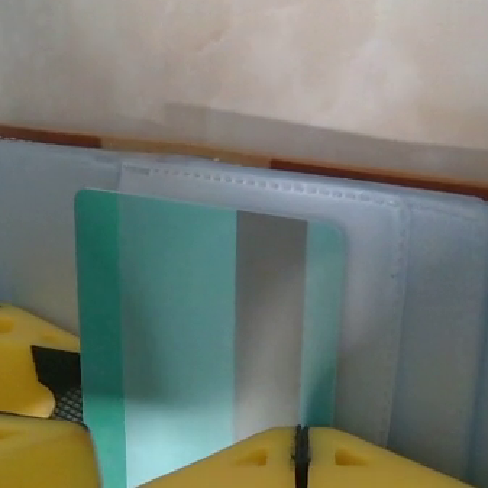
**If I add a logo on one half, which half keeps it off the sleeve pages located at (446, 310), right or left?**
Left

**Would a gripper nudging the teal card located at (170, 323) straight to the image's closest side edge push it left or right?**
Left

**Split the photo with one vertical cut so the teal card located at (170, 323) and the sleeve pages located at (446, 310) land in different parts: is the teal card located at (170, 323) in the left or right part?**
Left

